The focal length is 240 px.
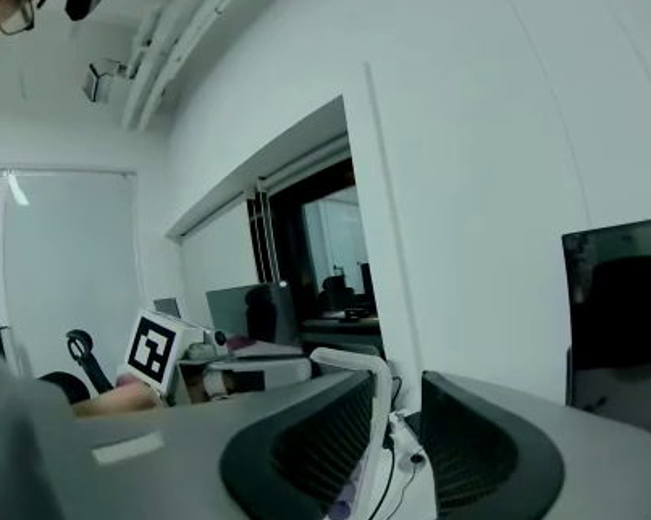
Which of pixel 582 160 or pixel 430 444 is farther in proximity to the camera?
pixel 582 160

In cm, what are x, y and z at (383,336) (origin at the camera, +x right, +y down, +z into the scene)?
(16.1, 22.3, 67.3)

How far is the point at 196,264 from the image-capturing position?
6.751 ft

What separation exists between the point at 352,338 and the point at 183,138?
6.736ft

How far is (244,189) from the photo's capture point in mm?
1436

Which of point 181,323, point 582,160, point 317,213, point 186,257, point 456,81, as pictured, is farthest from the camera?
point 186,257

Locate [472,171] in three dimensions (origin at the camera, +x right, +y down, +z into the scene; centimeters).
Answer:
(34.3, -21.9, 49.6)

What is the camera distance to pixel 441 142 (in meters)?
0.541

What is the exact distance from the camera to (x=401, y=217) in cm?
63.2

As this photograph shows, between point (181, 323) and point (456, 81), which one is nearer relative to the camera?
point (181, 323)

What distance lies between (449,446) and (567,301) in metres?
0.562

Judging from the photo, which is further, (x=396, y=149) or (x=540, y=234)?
(x=396, y=149)

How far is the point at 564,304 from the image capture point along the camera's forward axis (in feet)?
1.211

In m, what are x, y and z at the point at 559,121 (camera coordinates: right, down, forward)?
(0.501, -0.327, 0.341)

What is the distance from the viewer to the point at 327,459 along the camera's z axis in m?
0.075

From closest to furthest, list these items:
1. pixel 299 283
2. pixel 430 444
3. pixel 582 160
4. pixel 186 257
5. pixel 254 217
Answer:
1. pixel 430 444
2. pixel 582 160
3. pixel 299 283
4. pixel 254 217
5. pixel 186 257

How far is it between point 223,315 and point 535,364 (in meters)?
1.018

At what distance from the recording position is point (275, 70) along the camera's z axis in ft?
3.306

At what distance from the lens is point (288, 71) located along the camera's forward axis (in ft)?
3.092

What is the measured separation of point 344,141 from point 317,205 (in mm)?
319

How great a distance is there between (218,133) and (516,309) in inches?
65.70

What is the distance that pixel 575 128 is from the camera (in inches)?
12.52

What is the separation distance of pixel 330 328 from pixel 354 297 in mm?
210
